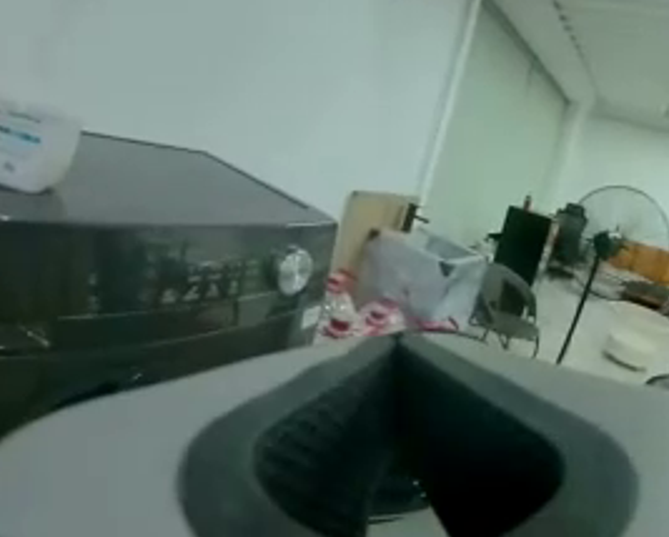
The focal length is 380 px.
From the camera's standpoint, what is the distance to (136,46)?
3.092 feet

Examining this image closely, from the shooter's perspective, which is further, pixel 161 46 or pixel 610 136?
pixel 610 136

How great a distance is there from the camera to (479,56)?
2292 mm

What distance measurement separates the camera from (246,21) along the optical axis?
3.594 feet

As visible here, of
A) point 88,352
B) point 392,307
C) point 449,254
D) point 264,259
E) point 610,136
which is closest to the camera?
point 88,352

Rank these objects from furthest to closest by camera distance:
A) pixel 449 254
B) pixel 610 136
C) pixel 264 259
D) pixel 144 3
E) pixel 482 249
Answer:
pixel 610 136 > pixel 482 249 > pixel 449 254 > pixel 144 3 > pixel 264 259

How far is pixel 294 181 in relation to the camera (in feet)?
5.138

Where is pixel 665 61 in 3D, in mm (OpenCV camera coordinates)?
(3249, -1816, 2458)

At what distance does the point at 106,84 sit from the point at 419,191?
1.724 m

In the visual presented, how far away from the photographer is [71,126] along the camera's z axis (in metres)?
0.337

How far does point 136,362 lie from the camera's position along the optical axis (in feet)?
1.386

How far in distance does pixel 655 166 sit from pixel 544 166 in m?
1.763

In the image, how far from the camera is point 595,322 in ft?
11.306

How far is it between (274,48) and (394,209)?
112.6 centimetres

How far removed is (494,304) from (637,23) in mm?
2653

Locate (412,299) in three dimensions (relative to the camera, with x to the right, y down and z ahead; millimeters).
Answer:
(366, 157, 1826)

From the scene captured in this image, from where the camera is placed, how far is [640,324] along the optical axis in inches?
113.23

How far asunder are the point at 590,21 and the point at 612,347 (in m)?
2.894

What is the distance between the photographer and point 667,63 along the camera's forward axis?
8.095 ft

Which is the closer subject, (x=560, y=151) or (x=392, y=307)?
(x=392, y=307)

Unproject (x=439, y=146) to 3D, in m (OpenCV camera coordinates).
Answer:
(0.633, -0.717, 2.131)

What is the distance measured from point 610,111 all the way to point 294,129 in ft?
17.311

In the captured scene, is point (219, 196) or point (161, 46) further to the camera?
point (161, 46)
